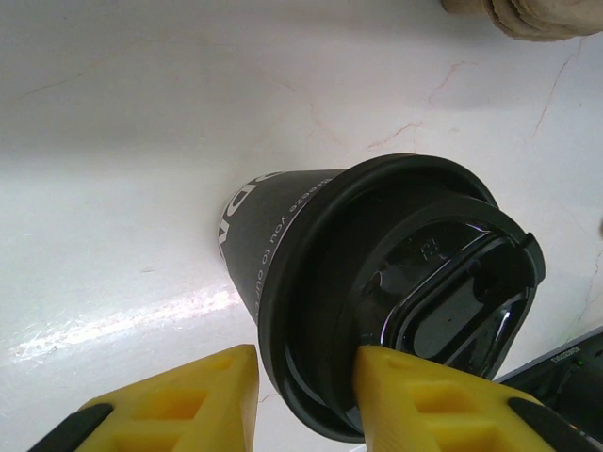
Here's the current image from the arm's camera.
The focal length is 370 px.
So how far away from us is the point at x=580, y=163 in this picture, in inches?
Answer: Approx. 12.8 in
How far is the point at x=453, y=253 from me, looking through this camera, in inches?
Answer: Approx. 3.8 in
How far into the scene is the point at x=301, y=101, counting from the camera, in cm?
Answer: Approx. 19.7 cm
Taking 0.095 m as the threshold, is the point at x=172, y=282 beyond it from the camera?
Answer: Yep
